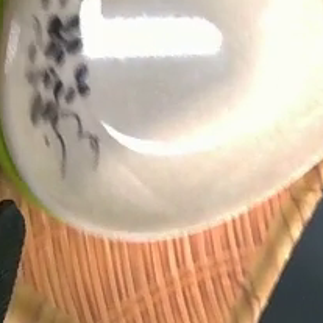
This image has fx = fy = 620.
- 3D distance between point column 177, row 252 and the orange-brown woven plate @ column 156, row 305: 2 cm.
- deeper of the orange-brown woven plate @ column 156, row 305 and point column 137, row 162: The orange-brown woven plate @ column 156, row 305.
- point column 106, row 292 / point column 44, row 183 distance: 6 cm.
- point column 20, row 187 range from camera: 15 cm.
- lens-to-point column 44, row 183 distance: 15 cm.
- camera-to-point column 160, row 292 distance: 21 cm.
